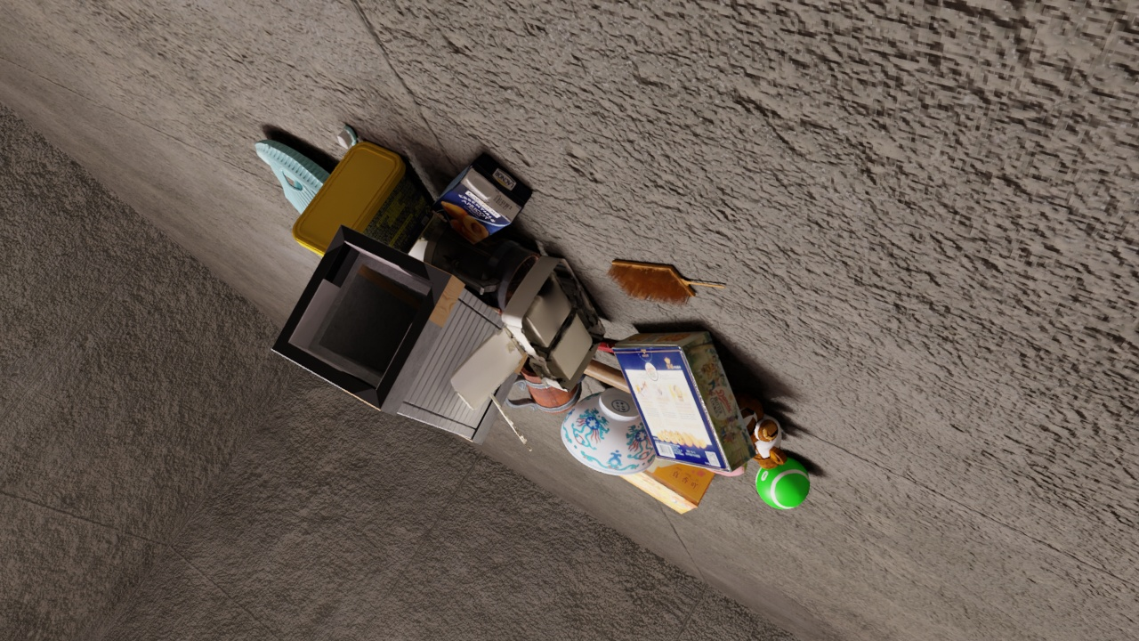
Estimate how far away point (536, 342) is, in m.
0.859
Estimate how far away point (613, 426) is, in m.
1.140
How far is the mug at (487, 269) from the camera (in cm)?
89.4
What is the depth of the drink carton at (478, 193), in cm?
80.7
